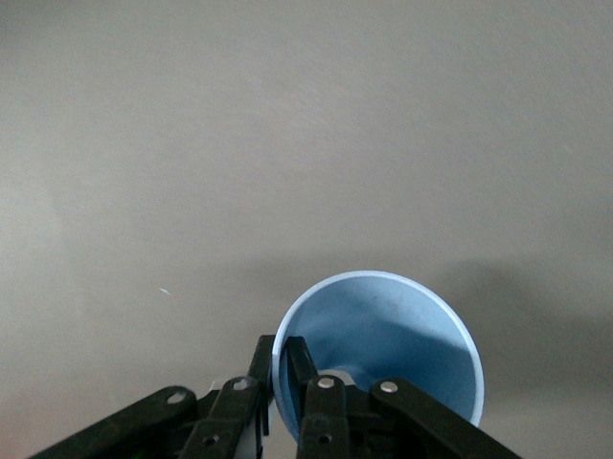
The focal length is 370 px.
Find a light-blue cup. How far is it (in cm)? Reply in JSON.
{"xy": [383, 335], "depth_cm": 18.7}
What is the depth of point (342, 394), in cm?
10.9
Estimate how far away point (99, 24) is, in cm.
32.4
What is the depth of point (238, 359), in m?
0.329
